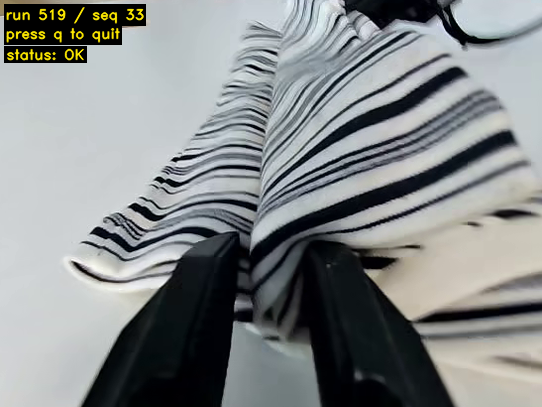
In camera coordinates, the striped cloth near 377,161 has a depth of 90 millimeters.
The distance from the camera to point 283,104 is 149 millimeters.
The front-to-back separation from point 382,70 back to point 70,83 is 111 millimeters.
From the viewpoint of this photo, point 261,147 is 151 millimeters away.
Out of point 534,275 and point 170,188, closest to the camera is point 534,275.
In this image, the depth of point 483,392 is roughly 80 millimeters.
